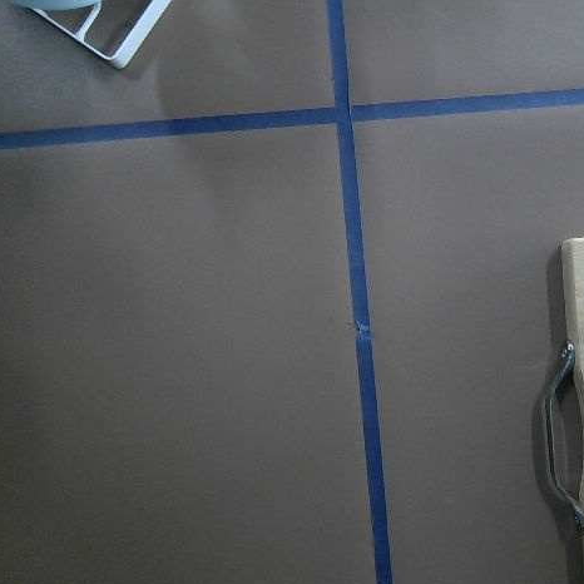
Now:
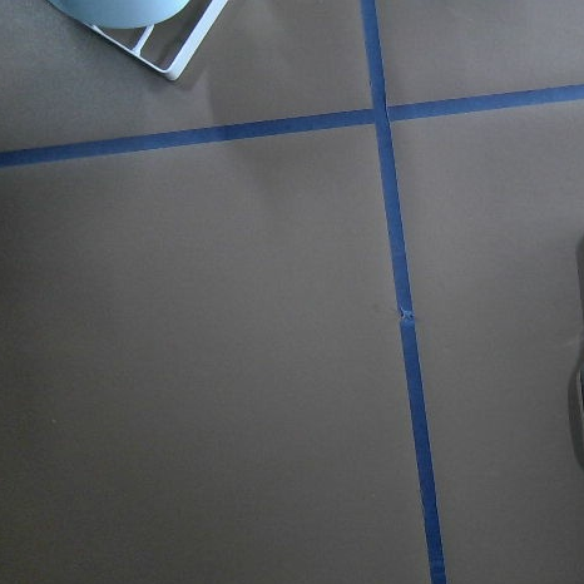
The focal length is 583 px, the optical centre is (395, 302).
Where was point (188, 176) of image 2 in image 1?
[133, 172]
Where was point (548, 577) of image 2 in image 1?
out of view
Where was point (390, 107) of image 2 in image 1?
[353, 106]
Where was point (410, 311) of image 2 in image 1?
[367, 326]
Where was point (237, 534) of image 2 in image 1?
[173, 557]
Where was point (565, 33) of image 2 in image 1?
[544, 34]
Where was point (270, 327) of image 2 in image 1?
[215, 338]
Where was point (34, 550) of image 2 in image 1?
out of view
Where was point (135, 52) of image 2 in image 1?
[79, 36]
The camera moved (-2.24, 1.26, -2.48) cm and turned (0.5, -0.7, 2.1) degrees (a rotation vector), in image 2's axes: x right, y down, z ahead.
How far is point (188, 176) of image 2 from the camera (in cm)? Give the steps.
In image 1: (133, 172)
Lens distortion: small
Corrected for the turn = (133, 172) rotated by (-0.5, 0.7, -2.1) degrees = (138, 187)
Disparity in x = 138 - 188 = -50 px
Pixels from centre = 138 - 395 = -257 px
Depth = (focal length * move right - pixels from centre * move ahead) / disparity = (583 * (-2.24) - (-257) * (-2.48)) / (-50) = (-1305.92 - 637.36) / (-50) = -1943.28 / (-50) = 38.9 cm
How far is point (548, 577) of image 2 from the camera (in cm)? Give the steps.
In image 1: out of view, so can't triangulate
Depth ~ 38.6 cm
